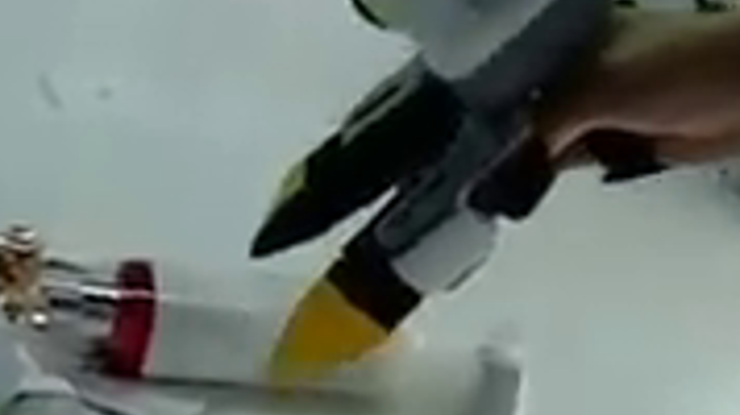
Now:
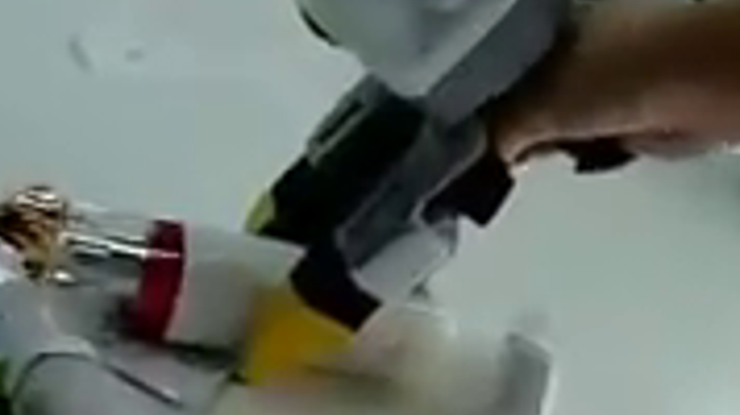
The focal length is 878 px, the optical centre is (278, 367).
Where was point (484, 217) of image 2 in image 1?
moved
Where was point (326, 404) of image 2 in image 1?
out of view
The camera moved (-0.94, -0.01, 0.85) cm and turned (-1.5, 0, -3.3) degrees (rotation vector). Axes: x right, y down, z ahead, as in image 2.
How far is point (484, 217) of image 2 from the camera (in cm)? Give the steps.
Same point in image 1: it moved, so can't triangulate
Depth by eye ~ 29.3 cm
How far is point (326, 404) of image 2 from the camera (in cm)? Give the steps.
Same point in image 1: out of view, so can't triangulate
Depth by eye ~ 35.4 cm
